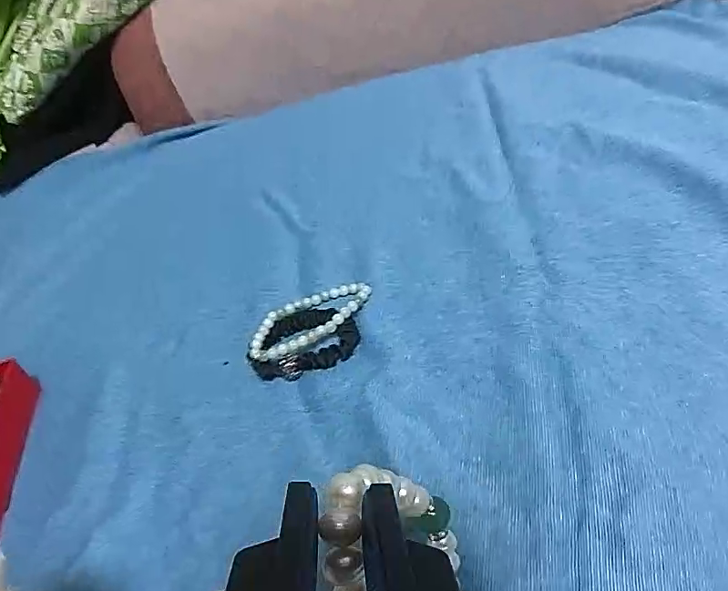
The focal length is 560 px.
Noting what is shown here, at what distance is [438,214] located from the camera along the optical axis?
349 millimetres

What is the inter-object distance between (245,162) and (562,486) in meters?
0.40

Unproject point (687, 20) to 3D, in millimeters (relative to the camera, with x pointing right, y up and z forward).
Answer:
(329, 287, 449)

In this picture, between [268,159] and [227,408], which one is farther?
[268,159]

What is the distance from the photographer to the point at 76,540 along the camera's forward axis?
248 millimetres

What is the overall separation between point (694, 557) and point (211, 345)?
0.28 m

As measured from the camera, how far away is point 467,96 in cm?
45.0

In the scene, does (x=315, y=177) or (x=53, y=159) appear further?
(x=53, y=159)

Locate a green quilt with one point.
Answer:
[22,25]

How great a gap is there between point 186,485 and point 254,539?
0.176 ft

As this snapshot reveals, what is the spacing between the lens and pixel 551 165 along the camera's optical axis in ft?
1.14

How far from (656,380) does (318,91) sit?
49.0 centimetres

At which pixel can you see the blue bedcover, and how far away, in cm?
(660, 362), 22.5 cm

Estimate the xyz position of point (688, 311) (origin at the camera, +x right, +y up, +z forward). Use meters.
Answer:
(0.156, -0.004, 0.237)

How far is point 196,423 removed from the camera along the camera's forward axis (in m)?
0.29

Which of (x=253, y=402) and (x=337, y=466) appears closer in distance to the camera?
(x=337, y=466)

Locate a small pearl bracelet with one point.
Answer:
[309,308]

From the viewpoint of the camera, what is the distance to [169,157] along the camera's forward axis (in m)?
0.57

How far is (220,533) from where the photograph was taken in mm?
232

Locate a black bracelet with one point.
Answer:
[313,353]

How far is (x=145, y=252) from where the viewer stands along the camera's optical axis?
0.44 meters
